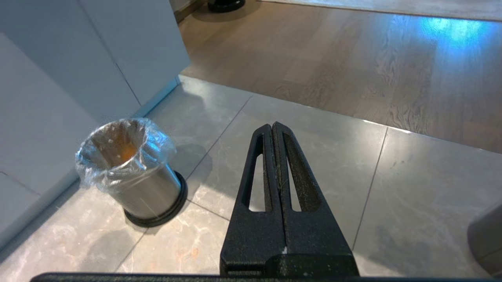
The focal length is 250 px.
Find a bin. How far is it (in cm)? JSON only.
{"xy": [131, 172], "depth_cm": 62.1}
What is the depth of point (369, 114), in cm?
101.2
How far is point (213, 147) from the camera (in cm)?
100.2
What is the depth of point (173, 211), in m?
0.827
